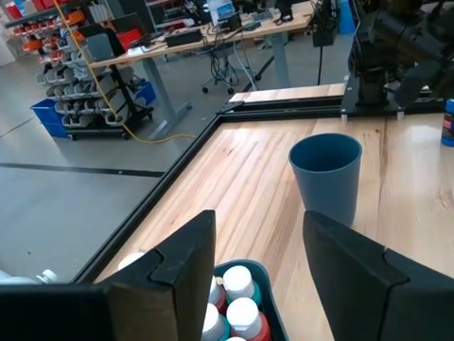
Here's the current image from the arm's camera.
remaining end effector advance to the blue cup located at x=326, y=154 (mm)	309
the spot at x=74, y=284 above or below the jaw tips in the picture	below
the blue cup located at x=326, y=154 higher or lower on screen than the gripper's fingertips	higher
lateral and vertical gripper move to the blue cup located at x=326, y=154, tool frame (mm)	right 117, then down 65
